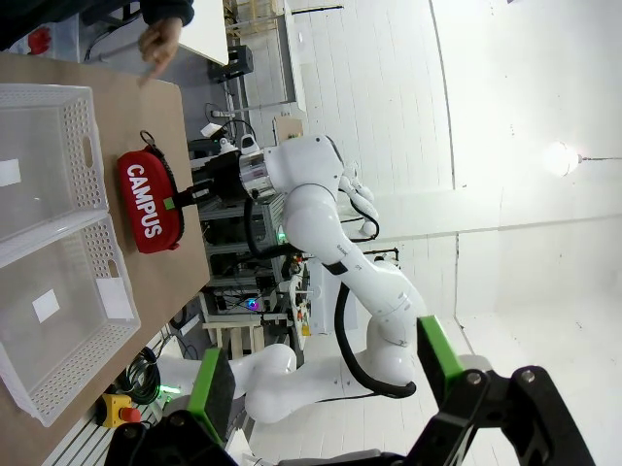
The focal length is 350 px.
Q1. Relative to the surface at (96,269), how far back does the pouch @ (147,199) sit?
(A) 38 cm
(B) 5 cm
(C) 19 cm
(D) 10 cm
A1. D

Q2. Between the surface at (606,131) and the surface at (116,249), what's closest to the camera?
(A) the surface at (116,249)
(B) the surface at (606,131)
A2. A

Q3. Who's closer to the camera, the surface at (203,333) or the surface at (51,170)?
(A) the surface at (203,333)
(B) the surface at (51,170)
A3. B

